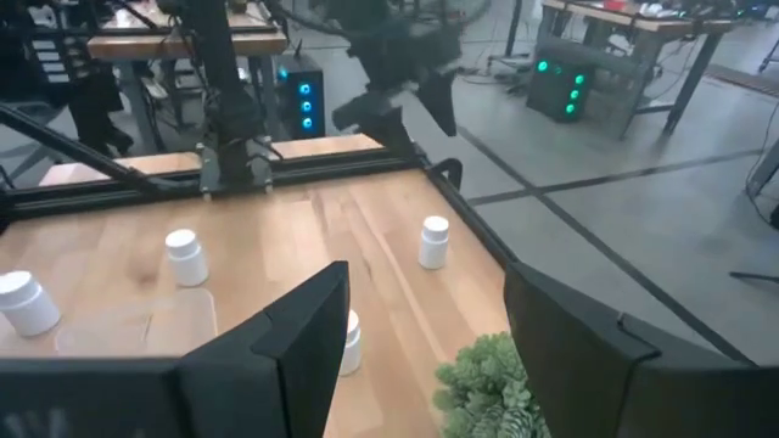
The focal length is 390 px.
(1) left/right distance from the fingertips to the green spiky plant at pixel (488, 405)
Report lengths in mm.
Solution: right: 68 mm
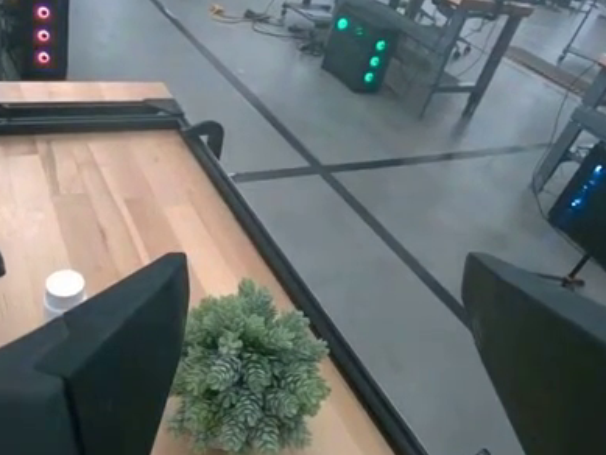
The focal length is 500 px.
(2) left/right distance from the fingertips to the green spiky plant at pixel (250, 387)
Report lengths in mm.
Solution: left: 25 mm
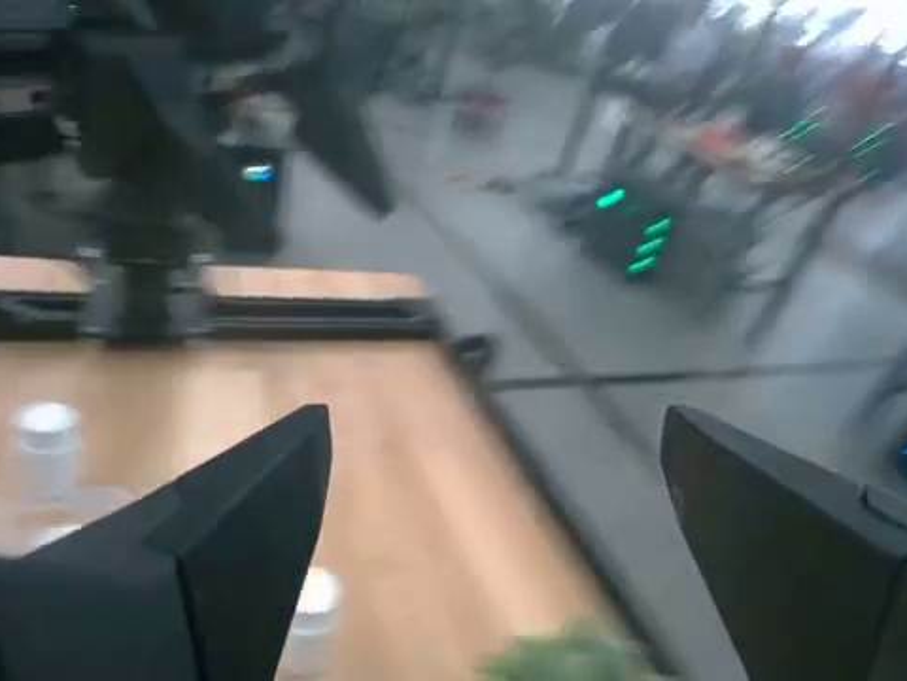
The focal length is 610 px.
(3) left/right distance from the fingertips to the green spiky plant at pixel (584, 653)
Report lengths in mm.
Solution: right: 69 mm
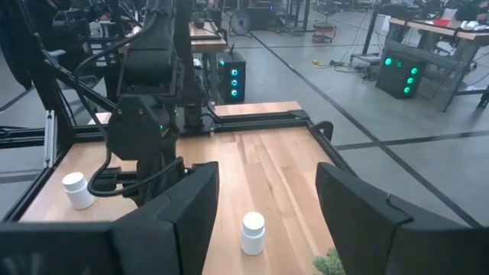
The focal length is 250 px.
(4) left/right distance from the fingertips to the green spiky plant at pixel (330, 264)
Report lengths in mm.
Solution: right: 103 mm
